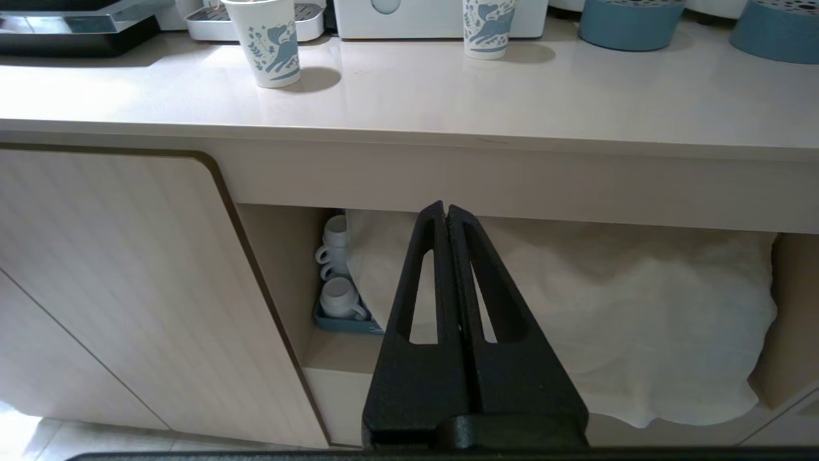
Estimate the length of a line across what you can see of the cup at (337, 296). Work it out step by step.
Physical span ~ 8.1 cm
Opposite edges: (329, 280), (348, 318)
Span in the image = sqrt((348 - 329)**2 + (318 - 280)**2) = 42 px
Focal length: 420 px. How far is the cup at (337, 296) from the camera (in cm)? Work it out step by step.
Distance = focal length * physical span / span in the image = 420 * 8.1 / 42 = 81.0 cm
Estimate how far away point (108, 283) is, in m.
0.628
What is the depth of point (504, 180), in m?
0.427
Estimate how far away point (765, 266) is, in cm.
68.1
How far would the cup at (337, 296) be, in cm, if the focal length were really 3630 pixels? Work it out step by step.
Distance = focal length * physical span / span in the image = 3630 * 8.1 / 42 = 700.1 cm
